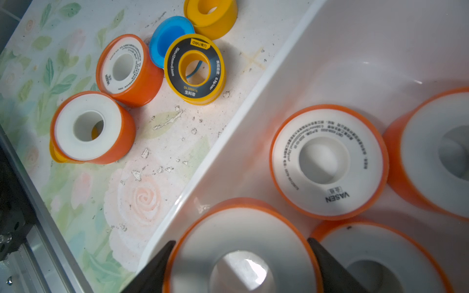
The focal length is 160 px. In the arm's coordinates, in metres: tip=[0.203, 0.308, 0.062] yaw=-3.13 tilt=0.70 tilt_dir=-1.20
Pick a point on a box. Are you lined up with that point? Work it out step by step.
Box: pixel (330, 51)
Going straight down, the gripper lands at: (237, 246)
Gap right in the picture ≈ 0.064 m
Gap up in the picture ≈ 0.126 m
Picture right, in the arm's axes = (cos(yaw), sin(yaw)) = (cos(-3.13), sin(-3.13)) = (-1.000, -0.012)
Picture up, in the arm's axes = (-sin(yaw), cos(yaw)) = (0.012, -1.000)
Move = gap right × picture right + gap up × picture up = 0.064 × (-1.000, -0.012) + 0.126 × (0.012, -1.000) = (-0.062, -0.127) m
New position = tip + move = (0.203, 0.308) + (-0.062, -0.127) = (0.141, 0.181) m
Length of the move = √((-0.062)² + (-0.127)²) = 0.141 m
Lined up (within 0.02 m)? 0.141 ≥ 0.02, so no
